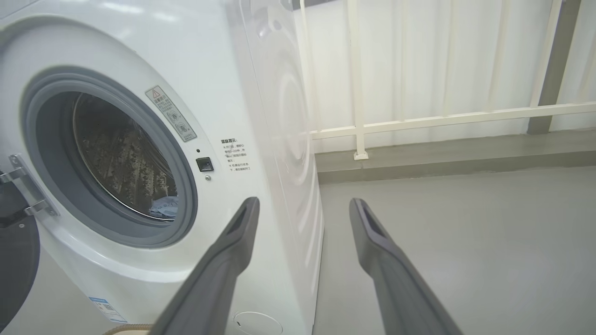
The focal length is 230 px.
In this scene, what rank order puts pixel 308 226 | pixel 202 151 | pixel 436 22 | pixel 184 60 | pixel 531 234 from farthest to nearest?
pixel 436 22
pixel 531 234
pixel 308 226
pixel 202 151
pixel 184 60

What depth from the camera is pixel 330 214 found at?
34.81 inches

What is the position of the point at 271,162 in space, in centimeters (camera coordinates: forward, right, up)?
(33.0, -3.7, 0.6)

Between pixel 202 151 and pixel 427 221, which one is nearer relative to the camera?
pixel 202 151

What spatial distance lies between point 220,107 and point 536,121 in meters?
1.421

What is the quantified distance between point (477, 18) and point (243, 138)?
42.82 inches

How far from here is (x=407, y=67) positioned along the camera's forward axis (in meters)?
0.956

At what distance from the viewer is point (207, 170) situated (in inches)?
13.30

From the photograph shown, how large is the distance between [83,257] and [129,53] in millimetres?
466

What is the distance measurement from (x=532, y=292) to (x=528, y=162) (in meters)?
0.671

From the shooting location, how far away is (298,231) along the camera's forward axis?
1.474 feet

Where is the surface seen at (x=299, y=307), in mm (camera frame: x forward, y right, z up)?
(418, 4, -261)

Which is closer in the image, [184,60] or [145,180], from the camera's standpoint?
[184,60]

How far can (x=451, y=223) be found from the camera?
73.9cm

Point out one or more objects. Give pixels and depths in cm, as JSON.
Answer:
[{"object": "white railing", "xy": [419, 121], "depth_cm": 99.7}]

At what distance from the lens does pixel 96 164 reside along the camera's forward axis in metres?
0.506

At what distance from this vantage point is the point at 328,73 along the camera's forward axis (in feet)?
3.305

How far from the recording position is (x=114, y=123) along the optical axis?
58.8cm
